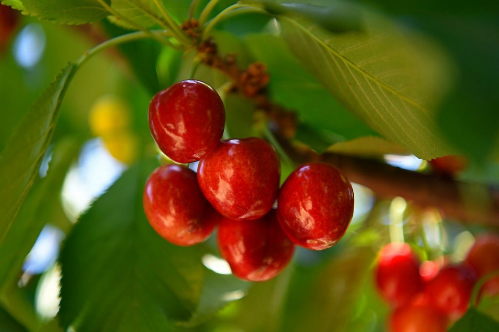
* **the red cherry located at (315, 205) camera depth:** 8 inches
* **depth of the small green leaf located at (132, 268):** 10 inches
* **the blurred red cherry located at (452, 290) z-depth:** 11 inches
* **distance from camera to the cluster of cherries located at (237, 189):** 8 inches
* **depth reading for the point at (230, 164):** 8 inches
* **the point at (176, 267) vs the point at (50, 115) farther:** The point at (176, 267)
